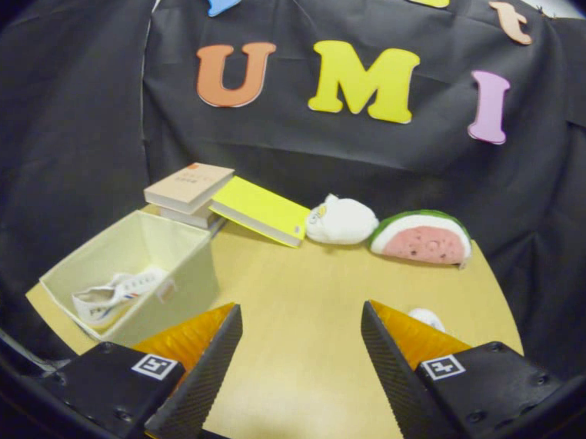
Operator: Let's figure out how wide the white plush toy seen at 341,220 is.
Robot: 0.185 metres
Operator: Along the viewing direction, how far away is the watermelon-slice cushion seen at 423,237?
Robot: 0.595 metres
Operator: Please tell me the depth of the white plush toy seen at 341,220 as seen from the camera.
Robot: 0.642 metres
